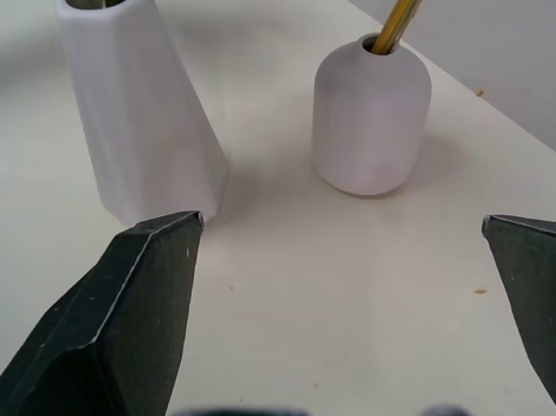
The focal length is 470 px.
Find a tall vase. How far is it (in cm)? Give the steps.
Position in the image: (159, 162)
Endpoints: (81, 116), (193, 88)
Span in pixels = √((193 - 81)² + (116 - 88)²) = 115 px
Physical span ≈ 5.8 cm
Depth = focal length × physical span / span in pixels = 470 × 5.8 / 115 = 23.7 cm
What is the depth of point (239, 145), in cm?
34.2
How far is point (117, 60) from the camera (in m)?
0.210
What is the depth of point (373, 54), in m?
0.261
